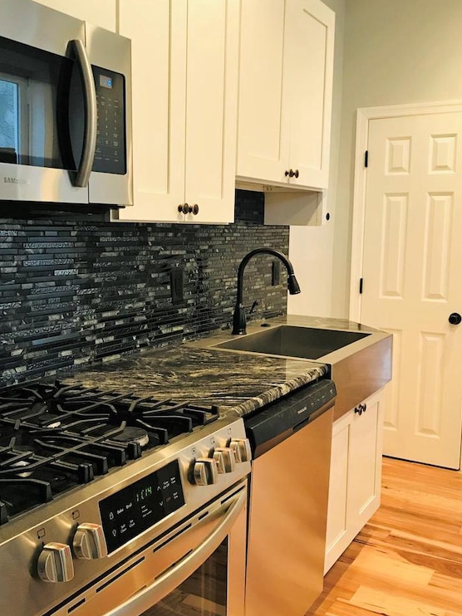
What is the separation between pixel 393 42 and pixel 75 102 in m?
2.91

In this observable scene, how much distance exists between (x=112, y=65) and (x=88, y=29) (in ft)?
0.33

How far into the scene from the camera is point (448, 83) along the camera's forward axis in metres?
3.70

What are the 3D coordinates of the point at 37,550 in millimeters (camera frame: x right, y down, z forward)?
(-306, 384, 1035)

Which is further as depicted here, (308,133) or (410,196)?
(410,196)

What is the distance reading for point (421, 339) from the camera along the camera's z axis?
154 inches

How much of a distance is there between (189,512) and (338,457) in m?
1.15

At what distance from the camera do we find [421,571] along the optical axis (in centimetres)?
272

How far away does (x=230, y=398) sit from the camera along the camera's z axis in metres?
1.78

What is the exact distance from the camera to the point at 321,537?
225cm

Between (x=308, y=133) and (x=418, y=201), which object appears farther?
(x=418, y=201)

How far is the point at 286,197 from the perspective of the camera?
10.1 ft

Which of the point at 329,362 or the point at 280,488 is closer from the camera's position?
the point at 280,488

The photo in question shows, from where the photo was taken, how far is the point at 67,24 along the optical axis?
56.8 inches

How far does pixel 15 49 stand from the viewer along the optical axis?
134 centimetres

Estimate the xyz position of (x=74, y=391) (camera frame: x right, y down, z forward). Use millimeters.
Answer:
(-422, 225, 1765)

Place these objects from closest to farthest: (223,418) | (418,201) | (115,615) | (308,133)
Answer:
(115,615) < (223,418) < (308,133) < (418,201)

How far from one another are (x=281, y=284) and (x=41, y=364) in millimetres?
1690

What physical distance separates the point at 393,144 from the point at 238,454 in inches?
111

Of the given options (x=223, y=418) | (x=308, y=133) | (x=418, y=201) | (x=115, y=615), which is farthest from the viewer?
(x=418, y=201)

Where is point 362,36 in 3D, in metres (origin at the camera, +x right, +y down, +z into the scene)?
(0.78, -1.61, 3.90)

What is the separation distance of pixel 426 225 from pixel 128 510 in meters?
3.07

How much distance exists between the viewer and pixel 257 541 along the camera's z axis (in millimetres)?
1800
